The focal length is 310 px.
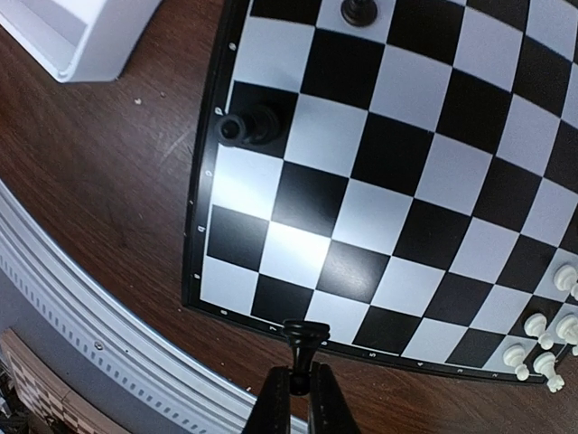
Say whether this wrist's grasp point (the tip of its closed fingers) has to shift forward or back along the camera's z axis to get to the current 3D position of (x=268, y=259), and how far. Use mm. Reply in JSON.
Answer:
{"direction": "forward", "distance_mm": 68}

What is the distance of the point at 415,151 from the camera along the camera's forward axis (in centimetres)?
12.8

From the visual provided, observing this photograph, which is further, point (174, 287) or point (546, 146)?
point (174, 287)

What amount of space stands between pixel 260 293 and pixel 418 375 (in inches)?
5.30

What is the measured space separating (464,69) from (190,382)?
0.985 feet

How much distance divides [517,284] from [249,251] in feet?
0.501

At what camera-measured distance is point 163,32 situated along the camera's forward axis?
0.471 feet

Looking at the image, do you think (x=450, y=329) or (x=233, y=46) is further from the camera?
(x=450, y=329)

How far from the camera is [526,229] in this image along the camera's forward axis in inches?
5.02

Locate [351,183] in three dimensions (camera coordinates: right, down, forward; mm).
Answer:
(27, -15, 138)

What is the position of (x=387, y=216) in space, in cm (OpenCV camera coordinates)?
(4.5, 0.1, 14.0)

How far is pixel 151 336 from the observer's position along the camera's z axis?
0.742 feet

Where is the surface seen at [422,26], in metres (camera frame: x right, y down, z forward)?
(0.056, -0.082, 0.108)

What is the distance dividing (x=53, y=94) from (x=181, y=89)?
0.400ft

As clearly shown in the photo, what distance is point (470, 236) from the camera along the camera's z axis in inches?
5.32

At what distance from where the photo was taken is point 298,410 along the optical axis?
0.742 feet

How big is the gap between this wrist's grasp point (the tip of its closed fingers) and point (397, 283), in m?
0.081

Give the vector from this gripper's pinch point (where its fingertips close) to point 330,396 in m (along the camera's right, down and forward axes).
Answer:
(0.008, -0.007, -0.021)

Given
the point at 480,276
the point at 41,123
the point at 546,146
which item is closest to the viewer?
the point at 546,146

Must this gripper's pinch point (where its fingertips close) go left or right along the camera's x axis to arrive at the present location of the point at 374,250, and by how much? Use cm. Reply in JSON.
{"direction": "right", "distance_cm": 3.8}

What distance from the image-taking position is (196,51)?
14.5 cm

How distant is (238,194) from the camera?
0.151 metres

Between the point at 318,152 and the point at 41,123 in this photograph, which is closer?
the point at 318,152

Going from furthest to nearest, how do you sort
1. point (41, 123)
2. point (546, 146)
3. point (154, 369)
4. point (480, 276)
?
point (154, 369), point (41, 123), point (480, 276), point (546, 146)

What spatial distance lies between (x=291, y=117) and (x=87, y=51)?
11.4cm

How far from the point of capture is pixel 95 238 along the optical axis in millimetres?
203

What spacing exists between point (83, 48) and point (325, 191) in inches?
5.66
